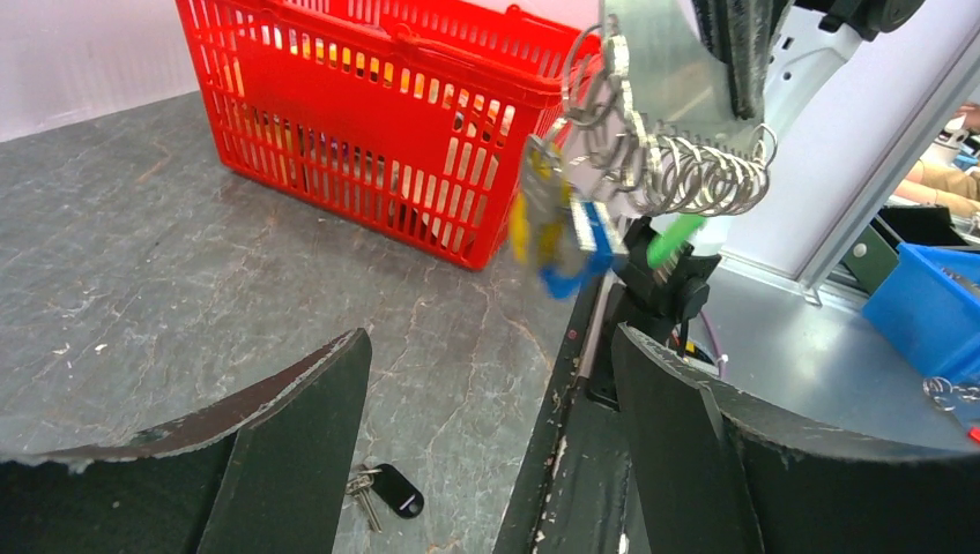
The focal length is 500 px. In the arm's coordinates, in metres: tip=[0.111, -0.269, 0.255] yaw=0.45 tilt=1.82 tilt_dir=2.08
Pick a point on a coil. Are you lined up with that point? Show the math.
Coil: pixel (678, 176)
Where the gripper would land if lowered vertically: below the image
Gap right in the image ≈ 0.044 m
Gap up in the image ≈ 0.022 m
Image right, in the arm's axes = (cos(yaw), sin(yaw)) = (cos(0.45), sin(0.45)) = (0.900, 0.435)
Image up, in the arm's axes = (-sin(yaw), cos(yaw)) = (-0.435, 0.900)
Move = gap right × image right + gap up × image up = 0.044 × (0.900, 0.435) + 0.022 × (-0.435, 0.900) = (0.030, 0.039) m
Goal = tip + move = (0.111, -0.269) + (0.030, 0.039) = (0.141, -0.230) m
Distance to move = √(0.030² + 0.039²) = 0.049 m
Lined up (within 0.02 m)? 0.049 ≥ 0.02, so no
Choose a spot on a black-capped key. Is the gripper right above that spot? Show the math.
Black-capped key: pixel (393, 487)
Where the gripper would land if lowered vertically: below the image
Gap right in the image ≈ -0.026 m
Gap up in the image ≈ 0.095 m
Image right, in the arm's axes = (cos(yaw), sin(yaw)) = (cos(0.45), sin(0.45)) = (0.900, 0.435)
Image up, in the arm's axes = (-sin(yaw), cos(yaw)) = (-0.435, 0.900)
Move = gap right × image right + gap up × image up = -0.026 × (0.900, 0.435) + 0.095 × (-0.435, 0.900) = (-0.065, 0.074) m
Goal = tip + move = (0.111, -0.269) + (-0.065, 0.074) = (0.046, -0.195) m
Distance to move = √((-0.065)² + 0.074²) = 0.098 m
Lined up (within 0.02 m)? 0.098 ≥ 0.02, so no
